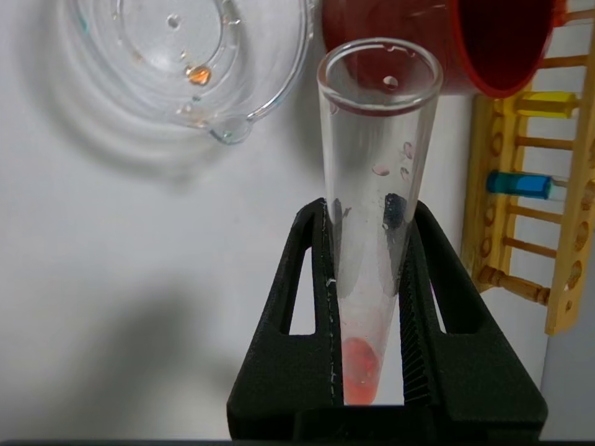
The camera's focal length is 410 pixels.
From where the picture was taken, point (136, 386) is about 204 mm away.
From where the picture was taken, point (523, 396) is about 73 mm away.
From where the picture was taken, point (352, 29) is about 193 mm away.
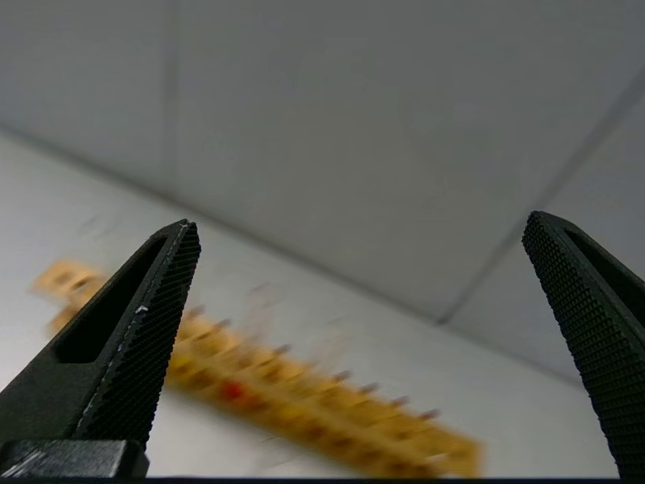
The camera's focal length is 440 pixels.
From where the picture was taken, point (364, 419) is about 367 mm away.
From where the picture was taken, point (409, 206) is about 468 mm away.
From where the picture was taken, point (152, 216) is about 576 mm away.
